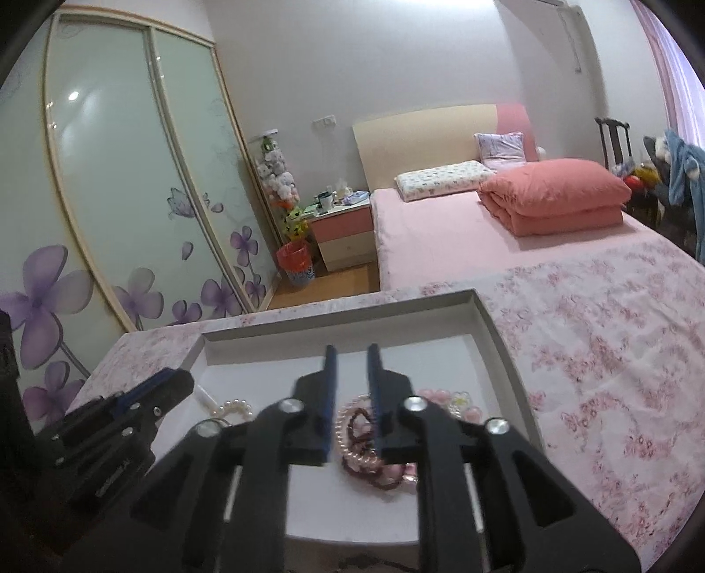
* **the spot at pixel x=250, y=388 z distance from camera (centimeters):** 25.7
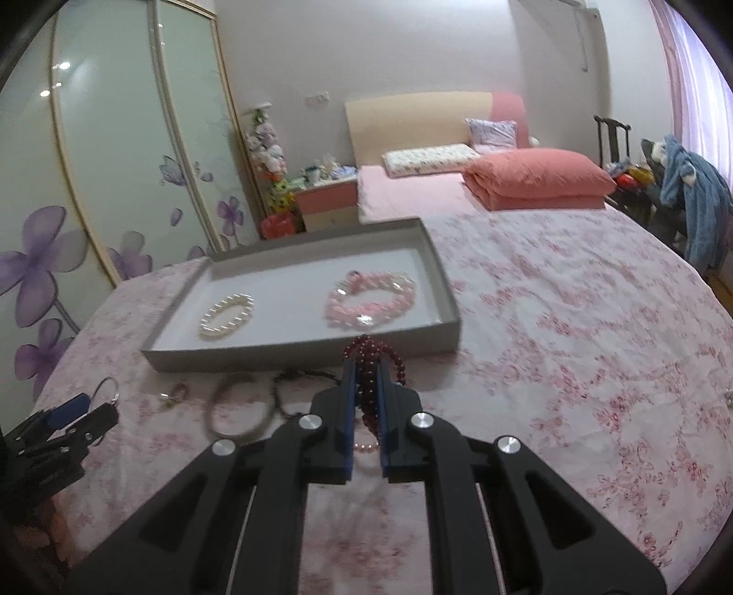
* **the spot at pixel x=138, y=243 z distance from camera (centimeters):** 93.5
